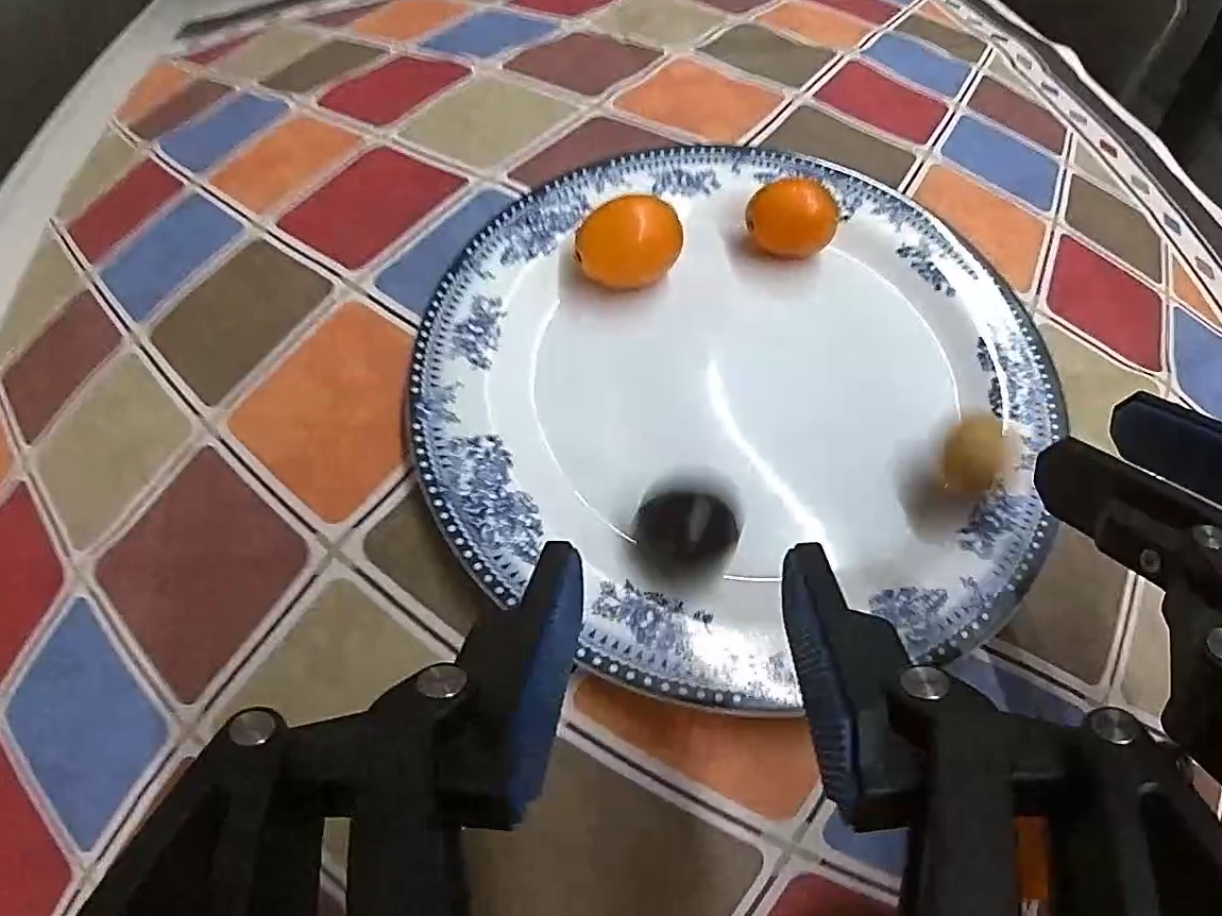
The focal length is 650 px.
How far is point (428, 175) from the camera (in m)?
0.26
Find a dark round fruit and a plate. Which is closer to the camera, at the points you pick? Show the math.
Dark round fruit: pixel (686, 529), depth: about 16.0 cm
Plate: pixel (810, 386), depth: about 21.1 cm
Depths: 16.0 < 21.1
Answer: dark round fruit
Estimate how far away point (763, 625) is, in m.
0.16
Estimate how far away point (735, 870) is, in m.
0.13
